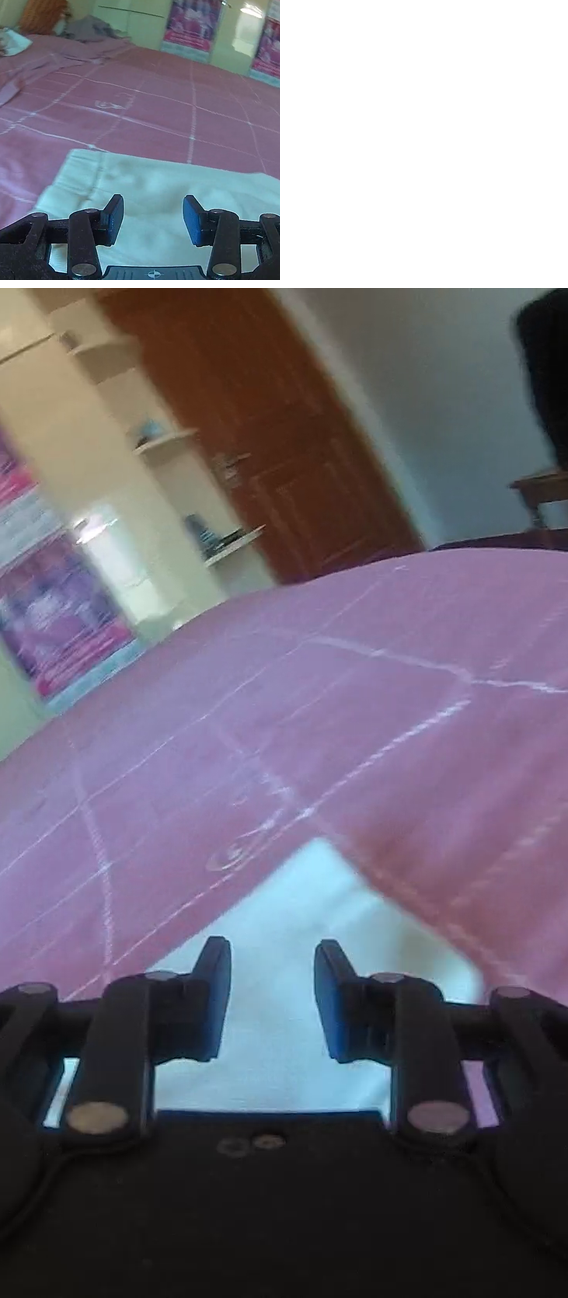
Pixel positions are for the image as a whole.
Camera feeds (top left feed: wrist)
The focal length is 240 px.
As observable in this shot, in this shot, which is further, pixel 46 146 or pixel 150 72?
pixel 150 72

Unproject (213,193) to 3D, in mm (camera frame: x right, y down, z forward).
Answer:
(94, 69, 293)

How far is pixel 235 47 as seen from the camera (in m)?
1.780

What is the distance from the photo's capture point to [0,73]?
482 mm

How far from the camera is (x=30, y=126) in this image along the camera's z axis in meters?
0.381

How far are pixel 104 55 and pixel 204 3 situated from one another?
124.2 centimetres

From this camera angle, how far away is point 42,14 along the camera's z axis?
0.876m

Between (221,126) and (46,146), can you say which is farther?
(221,126)

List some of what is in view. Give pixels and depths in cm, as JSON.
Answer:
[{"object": "pink checked bedspread", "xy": [154, 101], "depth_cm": 58.1}, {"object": "orange cushion", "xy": [42, 8], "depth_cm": 87.0}, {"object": "grey garment", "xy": [90, 31], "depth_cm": 111.2}]

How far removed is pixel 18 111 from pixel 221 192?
1.272 ft

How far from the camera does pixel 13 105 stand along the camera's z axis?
441mm

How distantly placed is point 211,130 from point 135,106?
17.8 cm

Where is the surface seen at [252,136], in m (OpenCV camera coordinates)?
(0.262, -0.008, 0.516)

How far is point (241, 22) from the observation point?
5.491 ft

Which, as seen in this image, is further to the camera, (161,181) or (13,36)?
(13,36)

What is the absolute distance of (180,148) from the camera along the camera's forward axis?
0.422 metres

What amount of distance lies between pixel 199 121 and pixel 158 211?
32.6cm

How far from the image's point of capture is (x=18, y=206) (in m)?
0.230
